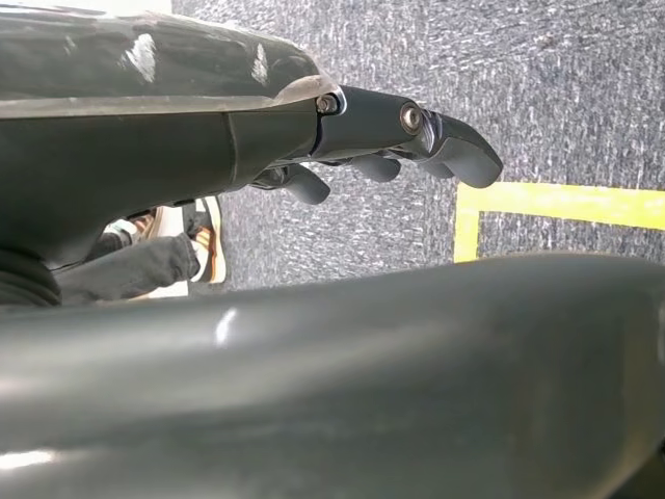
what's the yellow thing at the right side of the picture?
It's yellow tape marking a corner on the floor.
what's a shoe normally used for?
It's worn to protect and cushion the foot.
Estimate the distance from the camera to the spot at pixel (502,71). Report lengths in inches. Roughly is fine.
The spot at pixel (502,71) sits about 28 in away.
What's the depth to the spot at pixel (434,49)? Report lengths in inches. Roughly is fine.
The camera is 31 in from the spot at pixel (434,49).
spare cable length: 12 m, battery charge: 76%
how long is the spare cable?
The spare cable is 12 m long.
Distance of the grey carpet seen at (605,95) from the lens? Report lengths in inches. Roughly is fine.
It's roughly 23 in from the lens.
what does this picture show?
A dark robot hand with scuffed paint over a speckled grey carpet, with yellow tape on the floor and a person's leg and shoe at the left.
